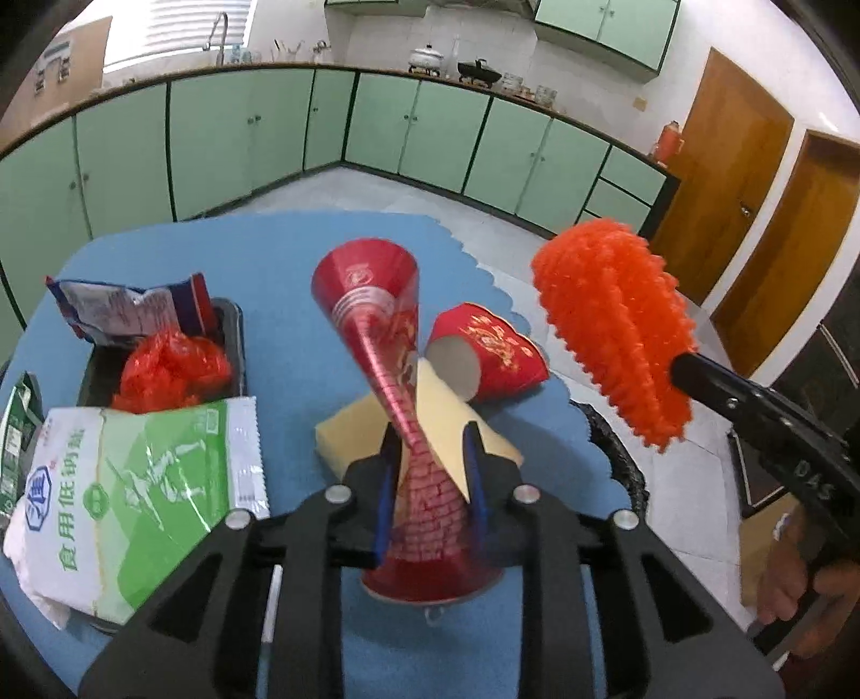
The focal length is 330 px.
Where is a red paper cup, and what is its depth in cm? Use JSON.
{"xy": [476, 350], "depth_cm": 21.3}
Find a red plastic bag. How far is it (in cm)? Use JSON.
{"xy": [174, 370], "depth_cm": 13.7}
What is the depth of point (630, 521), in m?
0.062
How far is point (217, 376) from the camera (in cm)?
15.0
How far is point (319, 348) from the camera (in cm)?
24.6
